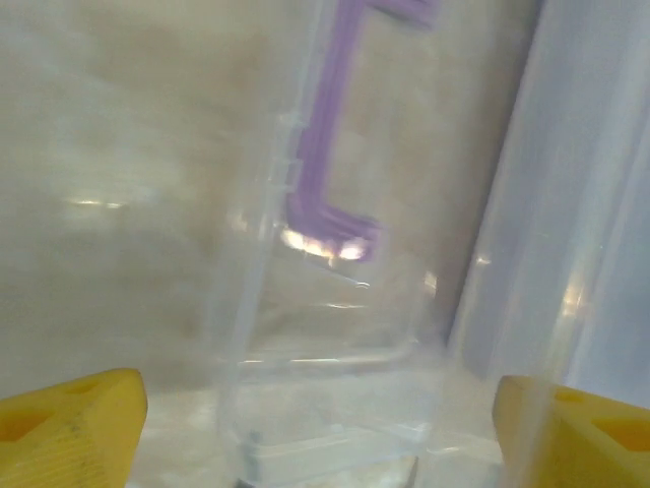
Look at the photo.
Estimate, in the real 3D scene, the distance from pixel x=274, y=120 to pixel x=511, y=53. 169 mm.
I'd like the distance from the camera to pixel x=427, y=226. 227 mm.
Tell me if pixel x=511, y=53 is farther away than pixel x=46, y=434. Yes.
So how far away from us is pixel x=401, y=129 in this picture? 202 mm.
